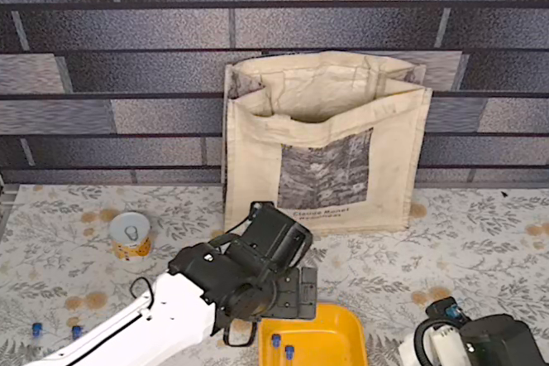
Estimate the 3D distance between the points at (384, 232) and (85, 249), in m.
0.576
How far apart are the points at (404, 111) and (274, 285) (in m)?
0.429
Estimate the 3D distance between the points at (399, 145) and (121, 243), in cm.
51.9
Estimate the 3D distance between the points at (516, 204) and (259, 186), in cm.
54.6
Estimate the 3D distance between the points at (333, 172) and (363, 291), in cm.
22.0
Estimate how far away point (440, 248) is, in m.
1.146
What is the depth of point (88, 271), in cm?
110.7
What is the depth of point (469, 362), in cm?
63.1
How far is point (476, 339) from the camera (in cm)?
60.9
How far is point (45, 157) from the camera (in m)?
1.218
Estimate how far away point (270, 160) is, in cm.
101.3
